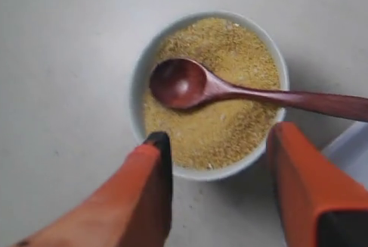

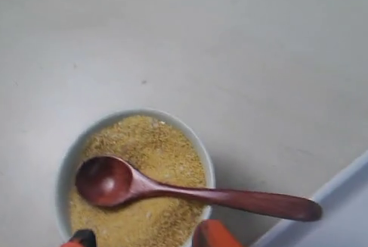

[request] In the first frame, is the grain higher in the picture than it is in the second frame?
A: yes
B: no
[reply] A
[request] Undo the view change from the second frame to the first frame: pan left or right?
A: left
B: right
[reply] B
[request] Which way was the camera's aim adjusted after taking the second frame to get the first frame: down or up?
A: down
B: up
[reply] A
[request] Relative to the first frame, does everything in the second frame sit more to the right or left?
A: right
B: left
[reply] B
